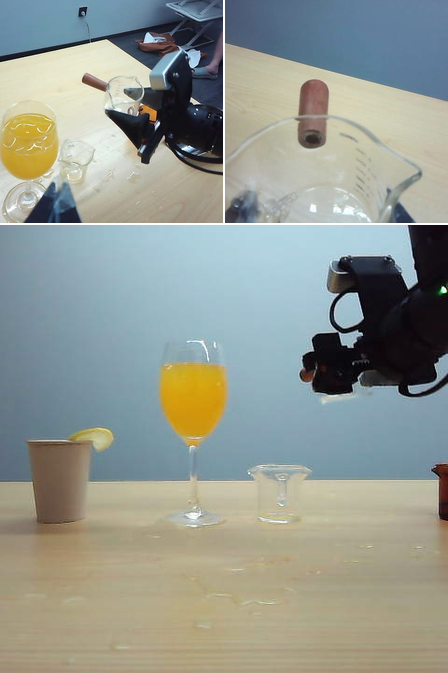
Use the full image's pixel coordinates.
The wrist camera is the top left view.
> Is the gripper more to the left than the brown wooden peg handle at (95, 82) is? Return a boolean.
True
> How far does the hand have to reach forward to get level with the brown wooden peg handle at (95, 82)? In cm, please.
It's 29.5cm.
